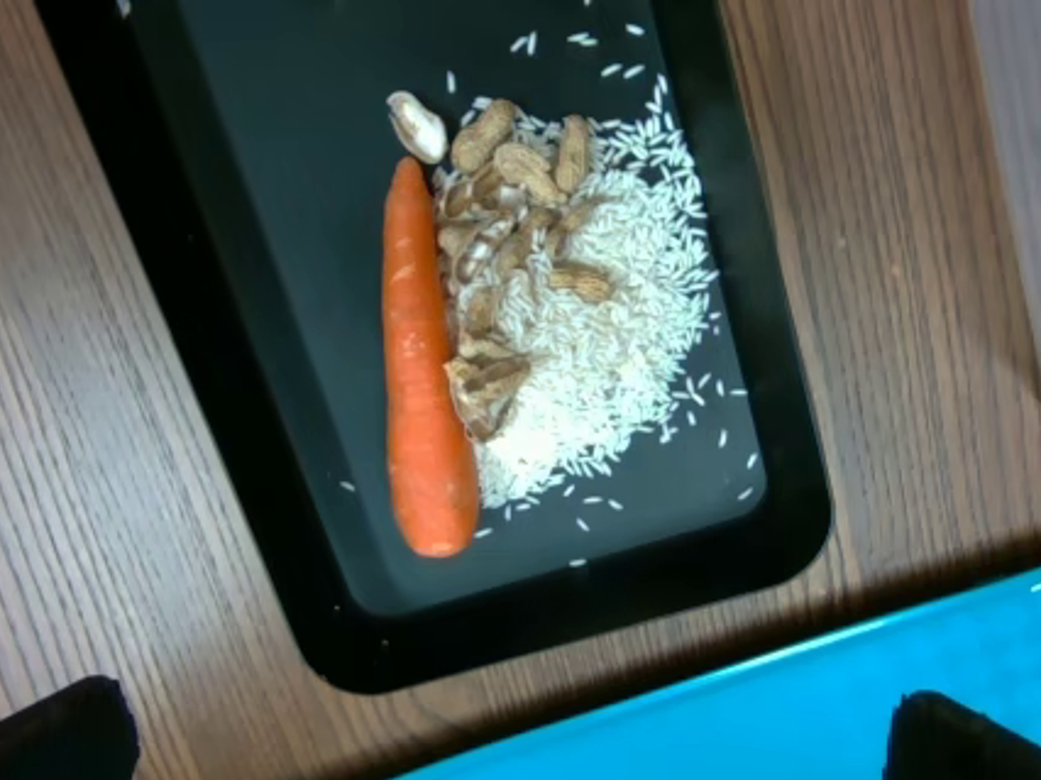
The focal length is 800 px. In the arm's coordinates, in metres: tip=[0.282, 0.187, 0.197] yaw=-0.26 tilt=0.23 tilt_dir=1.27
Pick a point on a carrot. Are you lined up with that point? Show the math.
Carrot: at (431, 465)
Where the gripper would land: (507, 424)
Gap right in the picture ≈ -0.025 m
Gap up in the picture ≈ -0.014 m
Picture right, in the arm's axes = (cos(yaw), sin(yaw)) = (cos(-0.26), sin(-0.26)) = (0.966, -0.257)
Picture up, in the arm's axes = (-sin(yaw), cos(yaw)) = (0.257, 0.966)
Move = gap right * picture right + gap up * picture up = -0.025 * (0.966, -0.257) + (-0.014) * (0.257, 0.966) = (-0.028, -0.007) m
Goal = tip + move = (0.282, 0.187) + (-0.028, -0.007) = (0.254, 0.180) m
Distance to move = sqrt((-0.028)^2 + (-0.007)^2) = 0.029 m
Lined up (within 0.02 m)? 0.029 >= 0.02, so no
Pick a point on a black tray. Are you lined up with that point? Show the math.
Black tray: at (199, 74)
Where the gripper would land: (507, 424)
Gap right in the picture ≈ -0.105 m
Gap up in the picture ≈ 0.114 m
Picture right, in the arm's axes = (cos(yaw), sin(yaw)) = (cos(-0.26), sin(-0.26)) = (0.966, -0.257)
Picture up, in the arm's axes = (-sin(yaw), cos(yaw)) = (0.257, 0.966)
Move = gap right * picture right + gap up * picture up = -0.105 * (0.966, -0.257) + 0.114 * (0.257, 0.966) = (-0.072, 0.137) m
Goal = tip + move = (0.282, 0.187) + (-0.072, 0.137) = (0.210, 0.324) m
Distance to move = sqrt((-0.072)^2 + 0.137^2) = 0.155 m
Lined up (within 0.02 m)? 0.155 >= 0.02, so no
